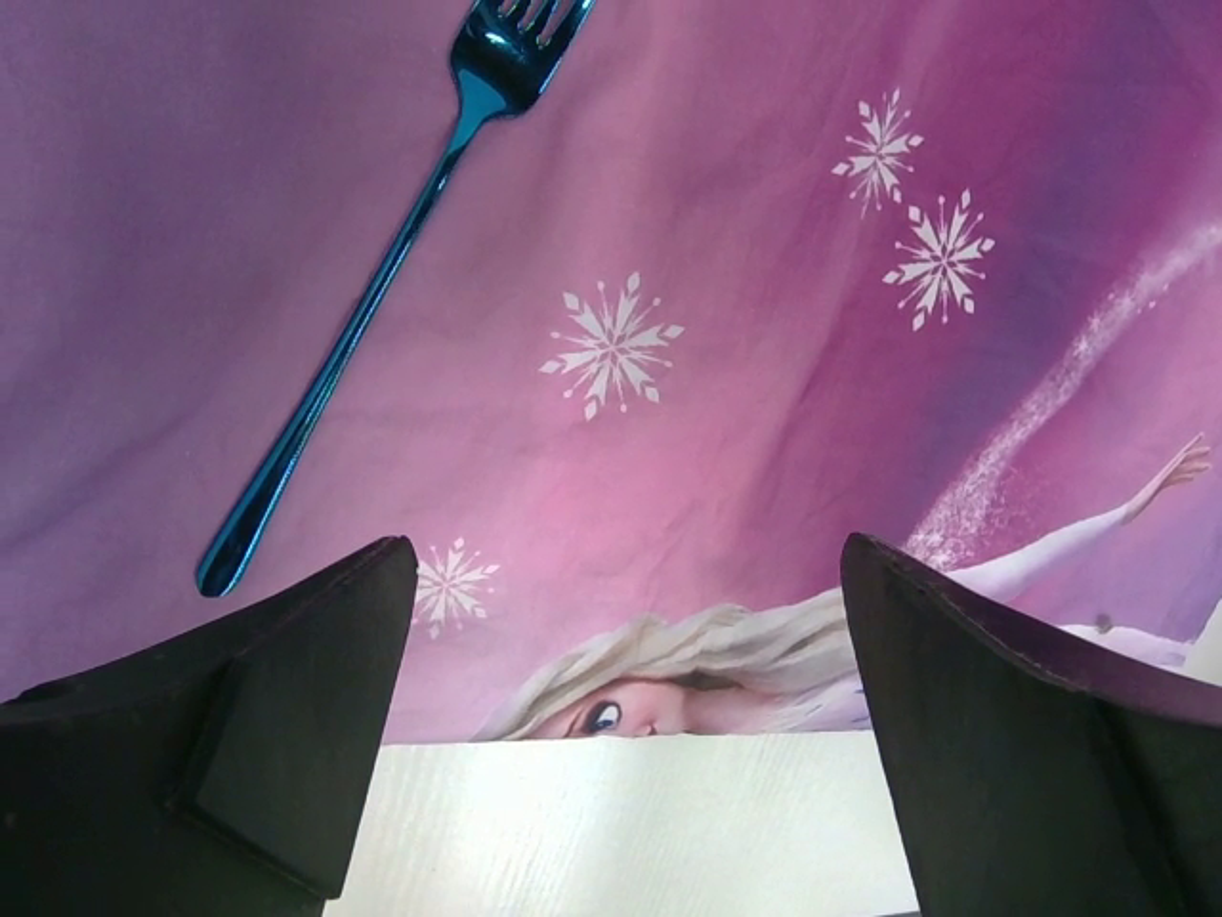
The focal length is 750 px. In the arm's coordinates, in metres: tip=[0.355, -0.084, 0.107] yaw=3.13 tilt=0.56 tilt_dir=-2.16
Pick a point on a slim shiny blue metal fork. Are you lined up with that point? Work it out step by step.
Slim shiny blue metal fork: pixel (363, 325)
Where the gripper would land: (535, 417)
Gap right in the picture ≈ -0.044 m
Gap up in the picture ≈ 0.032 m
Picture right, in the arm's axes = (cos(yaw), sin(yaw)) = (cos(3.13), sin(3.13)) = (-1.000, 0.012)
Picture up, in the arm's axes = (-sin(yaw), cos(yaw)) = (-0.012, -1.000)
Move = gap right × picture right + gap up × picture up = -0.044 × (-1.000, 0.012) + 0.032 × (-0.012, -1.000) = (0.044, -0.033) m
New position = tip + move = (0.355, -0.084) + (0.044, -0.033) = (0.399, -0.117) m
Distance to move = √(0.044² + (-0.033)²) = 0.055 m
Lined up (within 0.02 m)? 0.055 ≥ 0.02, so no
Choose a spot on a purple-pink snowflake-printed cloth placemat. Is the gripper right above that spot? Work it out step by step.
Purple-pink snowflake-printed cloth placemat: pixel (764, 287)
Where the gripper would land: (535, 417)
Gap right in the picture ≈ 0.072 m
Gap up in the picture ≈ 0.035 m
Picture right, in the arm's axes = (cos(yaw), sin(yaw)) = (cos(3.13), sin(3.13)) = (-1.000, 0.012)
Picture up, in the arm's axes = (-sin(yaw), cos(yaw)) = (-0.012, -1.000)
Move = gap right × picture right + gap up × picture up = 0.072 × (-1.000, 0.012) + 0.035 × (-0.012, -1.000) = (-0.072, -0.034) m
New position = tip + move = (0.355, -0.084) + (-0.072, -0.034) = (0.283, -0.118) m
Distance to move = √((-0.072)² + (-0.034)²) = 0.080 m
Lined up (within 0.02 m)? 0.080 ≥ 0.02, so no
